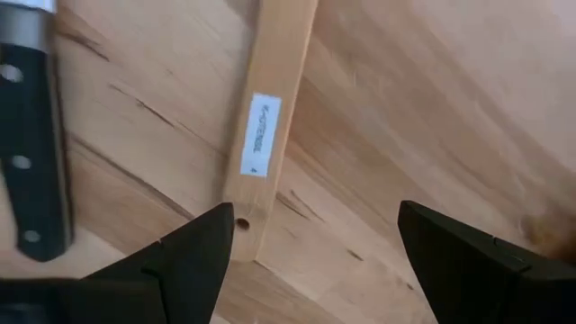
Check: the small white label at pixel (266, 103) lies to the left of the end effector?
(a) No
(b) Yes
b
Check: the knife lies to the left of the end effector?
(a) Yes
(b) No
a
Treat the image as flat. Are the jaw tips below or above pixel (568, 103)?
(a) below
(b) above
a
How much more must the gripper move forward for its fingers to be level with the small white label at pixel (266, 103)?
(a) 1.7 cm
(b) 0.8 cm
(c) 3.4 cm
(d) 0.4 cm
c
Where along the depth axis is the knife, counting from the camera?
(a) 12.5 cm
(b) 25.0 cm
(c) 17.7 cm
a
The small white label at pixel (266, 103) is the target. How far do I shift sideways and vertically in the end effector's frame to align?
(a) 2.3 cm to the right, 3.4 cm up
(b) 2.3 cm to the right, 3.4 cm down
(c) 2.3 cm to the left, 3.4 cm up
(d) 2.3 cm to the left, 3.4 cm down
c
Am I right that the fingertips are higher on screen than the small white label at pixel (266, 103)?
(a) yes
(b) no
b
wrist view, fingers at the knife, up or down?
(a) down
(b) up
b
